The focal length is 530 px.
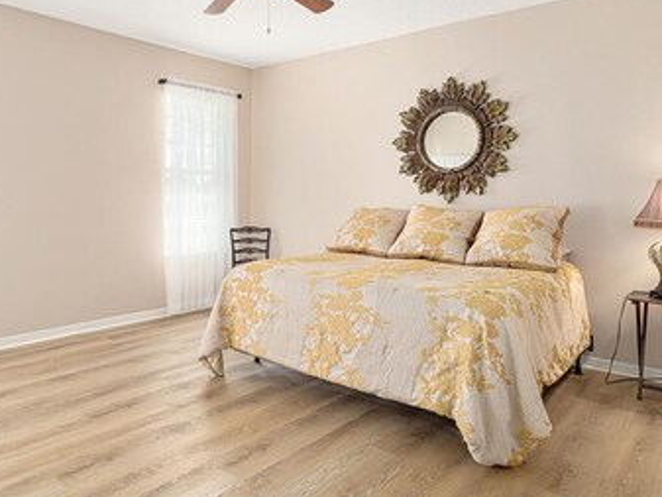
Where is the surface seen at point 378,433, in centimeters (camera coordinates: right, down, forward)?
(21, 92, 284)

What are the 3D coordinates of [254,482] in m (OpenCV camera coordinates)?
(-0.33, 0.96, 2.27)

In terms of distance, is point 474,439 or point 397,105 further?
point 397,105

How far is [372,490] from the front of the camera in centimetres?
230

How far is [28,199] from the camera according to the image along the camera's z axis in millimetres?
3900

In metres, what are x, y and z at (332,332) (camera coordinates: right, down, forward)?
(-0.01, 0.46, 3.08)

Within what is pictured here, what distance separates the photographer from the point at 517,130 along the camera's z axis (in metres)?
4.32

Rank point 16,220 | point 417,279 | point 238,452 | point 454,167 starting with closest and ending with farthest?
1. point 238,452
2. point 417,279
3. point 16,220
4. point 454,167

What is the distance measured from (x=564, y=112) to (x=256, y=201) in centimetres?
315

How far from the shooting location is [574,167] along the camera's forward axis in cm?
410

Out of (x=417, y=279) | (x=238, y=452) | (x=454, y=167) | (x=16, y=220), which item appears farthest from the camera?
(x=454, y=167)

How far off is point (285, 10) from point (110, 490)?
344cm

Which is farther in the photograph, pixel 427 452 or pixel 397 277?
pixel 397 277

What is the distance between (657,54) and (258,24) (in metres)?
2.84

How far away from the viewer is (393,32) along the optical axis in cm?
468

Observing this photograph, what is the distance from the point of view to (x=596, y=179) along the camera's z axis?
4.03 metres

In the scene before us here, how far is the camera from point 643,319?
3487 millimetres

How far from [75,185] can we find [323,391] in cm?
266

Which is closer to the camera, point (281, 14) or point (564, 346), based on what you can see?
point (564, 346)

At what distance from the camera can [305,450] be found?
2.59 metres

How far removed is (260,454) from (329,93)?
374cm

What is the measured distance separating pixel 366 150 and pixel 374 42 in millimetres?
1004

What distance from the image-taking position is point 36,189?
395 centimetres
